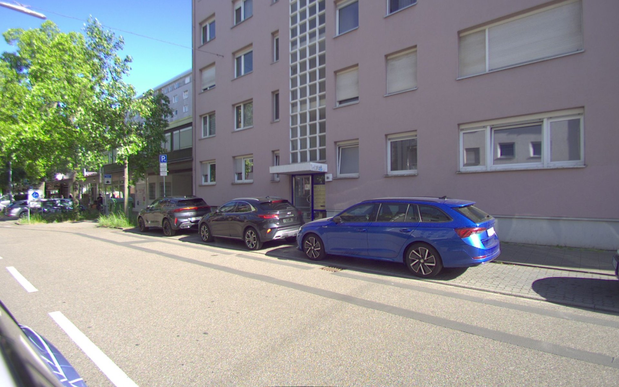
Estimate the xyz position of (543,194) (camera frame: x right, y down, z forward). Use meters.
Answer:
(6.15, 0.07, 8.28)

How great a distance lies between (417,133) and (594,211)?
5001 millimetres

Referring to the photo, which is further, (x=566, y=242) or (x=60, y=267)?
(x=566, y=242)

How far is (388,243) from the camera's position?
6435 mm

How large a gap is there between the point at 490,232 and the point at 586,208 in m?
4.17

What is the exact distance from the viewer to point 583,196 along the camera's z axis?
307 inches

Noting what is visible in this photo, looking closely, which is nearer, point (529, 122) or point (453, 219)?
point (453, 219)

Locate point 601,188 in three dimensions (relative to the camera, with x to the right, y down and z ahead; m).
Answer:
(6.99, -0.10, 7.58)

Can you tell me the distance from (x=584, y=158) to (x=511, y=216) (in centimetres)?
211

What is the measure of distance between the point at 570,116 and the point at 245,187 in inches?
512

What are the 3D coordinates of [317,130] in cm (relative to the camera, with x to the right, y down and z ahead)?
(62, -300, 1610)

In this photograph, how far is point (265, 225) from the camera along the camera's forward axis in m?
9.06

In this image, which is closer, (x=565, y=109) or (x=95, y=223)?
(x=565, y=109)

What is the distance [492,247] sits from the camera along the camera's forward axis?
5568 millimetres

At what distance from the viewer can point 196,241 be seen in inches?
457

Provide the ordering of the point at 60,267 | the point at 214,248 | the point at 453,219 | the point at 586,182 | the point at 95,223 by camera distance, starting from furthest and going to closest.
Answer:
the point at 95,223 → the point at 214,248 → the point at 586,182 → the point at 60,267 → the point at 453,219

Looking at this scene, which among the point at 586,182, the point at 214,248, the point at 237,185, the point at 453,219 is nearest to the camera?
the point at 453,219

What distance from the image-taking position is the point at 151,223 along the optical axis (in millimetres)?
13869

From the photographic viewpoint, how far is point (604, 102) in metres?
7.55

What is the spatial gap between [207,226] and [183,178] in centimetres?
1975

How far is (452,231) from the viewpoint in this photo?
18.7 ft

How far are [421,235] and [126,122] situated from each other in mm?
17013

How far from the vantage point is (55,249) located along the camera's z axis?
32.9 feet
